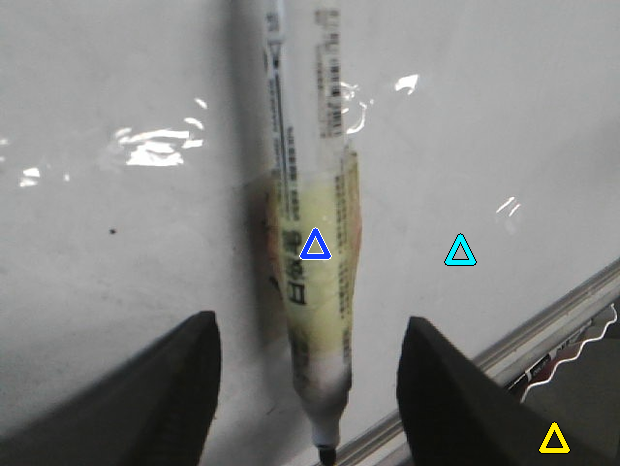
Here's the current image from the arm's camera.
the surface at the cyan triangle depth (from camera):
6.8 inches
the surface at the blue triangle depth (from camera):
4.0 inches
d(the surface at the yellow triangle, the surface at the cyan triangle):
4.2 inches
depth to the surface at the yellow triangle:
2.8 inches
